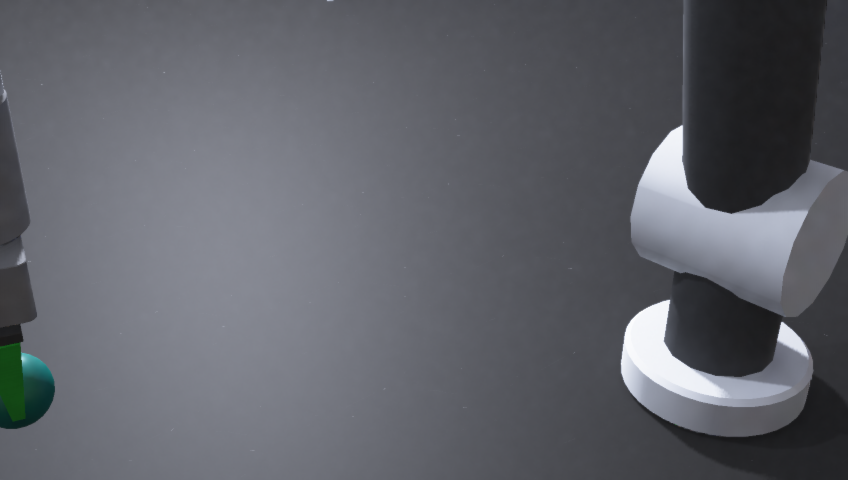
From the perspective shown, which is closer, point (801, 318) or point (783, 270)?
point (783, 270)

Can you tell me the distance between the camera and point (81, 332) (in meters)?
0.82

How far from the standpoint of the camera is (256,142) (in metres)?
1.15

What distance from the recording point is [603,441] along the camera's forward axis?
2.306 ft

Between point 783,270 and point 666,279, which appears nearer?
point 783,270

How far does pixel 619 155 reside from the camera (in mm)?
1124

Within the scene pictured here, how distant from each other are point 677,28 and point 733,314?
3.100ft

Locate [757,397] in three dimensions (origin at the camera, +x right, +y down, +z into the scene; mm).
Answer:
(235, 111, 692)

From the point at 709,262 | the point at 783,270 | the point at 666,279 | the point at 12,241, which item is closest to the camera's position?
the point at 12,241

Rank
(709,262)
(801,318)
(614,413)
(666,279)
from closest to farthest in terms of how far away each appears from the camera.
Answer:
1. (709,262)
2. (614,413)
3. (801,318)
4. (666,279)

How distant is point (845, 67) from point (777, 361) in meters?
0.80

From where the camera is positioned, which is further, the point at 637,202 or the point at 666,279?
the point at 666,279

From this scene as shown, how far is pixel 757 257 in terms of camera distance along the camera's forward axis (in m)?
0.63

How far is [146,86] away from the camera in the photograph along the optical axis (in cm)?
130.7

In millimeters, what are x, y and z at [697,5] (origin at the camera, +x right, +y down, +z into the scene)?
(159, -136, 571)

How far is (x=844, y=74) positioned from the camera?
135.6 cm

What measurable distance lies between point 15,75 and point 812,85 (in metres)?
1.10

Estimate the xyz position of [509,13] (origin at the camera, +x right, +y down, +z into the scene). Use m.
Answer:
(0.139, -0.368, 1.596)

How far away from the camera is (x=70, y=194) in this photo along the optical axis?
103.4cm

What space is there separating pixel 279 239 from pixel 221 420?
26.8 centimetres

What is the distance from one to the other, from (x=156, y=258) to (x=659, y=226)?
480mm

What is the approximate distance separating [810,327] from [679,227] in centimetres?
23.4

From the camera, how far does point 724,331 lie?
69.3 cm
